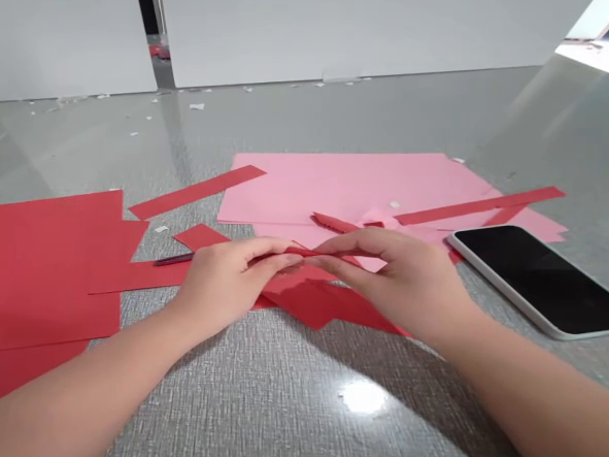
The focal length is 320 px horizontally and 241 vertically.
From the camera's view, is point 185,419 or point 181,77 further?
point 181,77

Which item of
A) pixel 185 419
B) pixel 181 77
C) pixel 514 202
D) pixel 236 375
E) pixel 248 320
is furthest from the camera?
pixel 181 77

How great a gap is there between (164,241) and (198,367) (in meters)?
0.193

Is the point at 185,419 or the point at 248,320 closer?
the point at 185,419

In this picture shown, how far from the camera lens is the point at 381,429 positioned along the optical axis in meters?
0.223

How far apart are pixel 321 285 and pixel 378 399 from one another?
129 mm

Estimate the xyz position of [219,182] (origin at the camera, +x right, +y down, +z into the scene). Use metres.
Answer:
(-0.122, -0.088, 0.467)

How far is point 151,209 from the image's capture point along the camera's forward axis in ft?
1.314

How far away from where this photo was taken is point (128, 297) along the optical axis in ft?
0.897

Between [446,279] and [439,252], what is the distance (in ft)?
0.070

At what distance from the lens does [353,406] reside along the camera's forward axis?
0.232 m

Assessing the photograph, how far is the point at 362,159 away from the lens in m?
0.547

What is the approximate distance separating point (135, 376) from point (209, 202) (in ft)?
1.016

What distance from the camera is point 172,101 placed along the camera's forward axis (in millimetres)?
738

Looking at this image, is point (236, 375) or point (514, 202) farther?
point (514, 202)

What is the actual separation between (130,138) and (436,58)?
2.281 ft

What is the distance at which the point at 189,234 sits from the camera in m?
0.365

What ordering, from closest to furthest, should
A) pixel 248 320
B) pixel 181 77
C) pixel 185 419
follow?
pixel 185 419 < pixel 248 320 < pixel 181 77

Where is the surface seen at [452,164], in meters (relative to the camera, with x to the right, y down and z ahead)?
(0.185, -0.110, 0.555)

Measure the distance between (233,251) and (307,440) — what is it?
177 millimetres

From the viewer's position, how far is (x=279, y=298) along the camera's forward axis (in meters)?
0.303

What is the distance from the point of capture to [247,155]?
0.547m

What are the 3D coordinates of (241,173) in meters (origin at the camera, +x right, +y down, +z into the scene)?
(-0.094, -0.106, 0.492)
